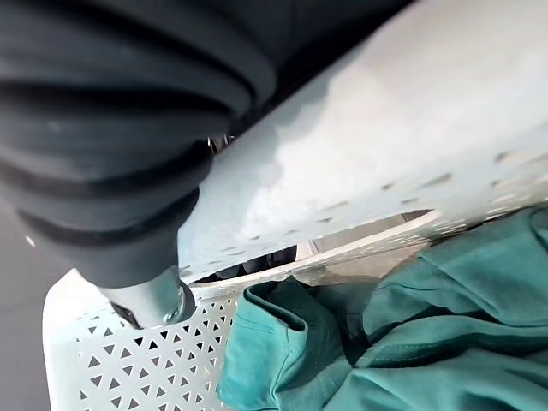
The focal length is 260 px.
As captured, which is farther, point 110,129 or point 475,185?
point 475,185

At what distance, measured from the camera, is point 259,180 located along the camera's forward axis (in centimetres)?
6.2

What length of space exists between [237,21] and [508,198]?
0.09m

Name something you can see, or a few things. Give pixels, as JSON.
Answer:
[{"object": "teal garment", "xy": [411, 334]}]

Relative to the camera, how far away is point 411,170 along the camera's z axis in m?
0.05

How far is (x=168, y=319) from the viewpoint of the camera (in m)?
0.09

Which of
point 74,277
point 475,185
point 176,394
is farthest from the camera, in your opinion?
point 176,394

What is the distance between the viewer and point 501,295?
10.6 cm

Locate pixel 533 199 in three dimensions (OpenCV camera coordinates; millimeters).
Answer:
(94, -6, 90)

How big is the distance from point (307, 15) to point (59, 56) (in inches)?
1.43

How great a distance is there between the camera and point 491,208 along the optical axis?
0.09 metres

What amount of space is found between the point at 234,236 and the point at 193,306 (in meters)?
0.04

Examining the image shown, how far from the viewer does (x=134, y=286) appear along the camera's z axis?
0.223ft

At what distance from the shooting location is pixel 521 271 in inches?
4.03

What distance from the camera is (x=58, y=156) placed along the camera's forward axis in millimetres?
39

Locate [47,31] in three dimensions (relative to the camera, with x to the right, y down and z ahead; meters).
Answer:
(-0.026, -0.022, 0.030)

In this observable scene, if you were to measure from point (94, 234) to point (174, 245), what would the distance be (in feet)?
0.06

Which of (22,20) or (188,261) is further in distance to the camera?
(188,261)
